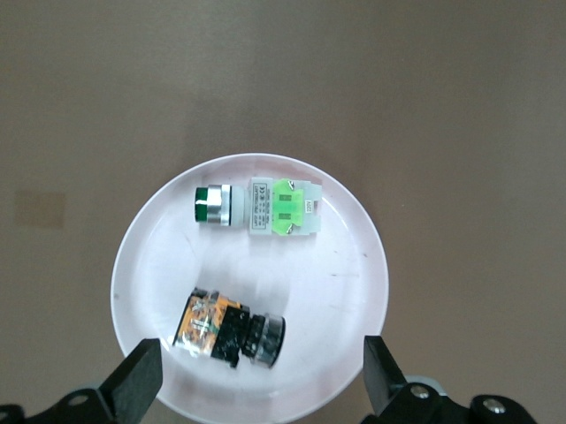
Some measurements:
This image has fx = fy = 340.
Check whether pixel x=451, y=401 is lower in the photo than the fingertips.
Yes.
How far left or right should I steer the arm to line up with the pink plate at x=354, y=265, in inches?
2.4 in to the right.
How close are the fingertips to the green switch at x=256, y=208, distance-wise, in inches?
About 3.4 in.
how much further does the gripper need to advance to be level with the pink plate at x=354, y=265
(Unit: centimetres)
About 9.4 cm.
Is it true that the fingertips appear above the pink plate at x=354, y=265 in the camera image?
No.
